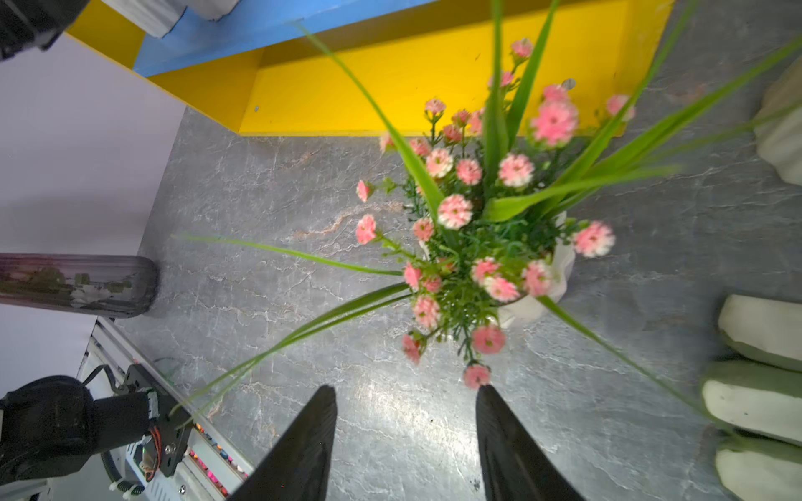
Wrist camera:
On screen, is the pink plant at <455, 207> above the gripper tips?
yes

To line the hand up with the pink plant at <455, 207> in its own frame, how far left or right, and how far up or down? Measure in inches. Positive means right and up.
[0.7, 2.2]

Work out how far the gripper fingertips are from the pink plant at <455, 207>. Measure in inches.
2.5

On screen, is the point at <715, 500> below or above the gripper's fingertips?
below

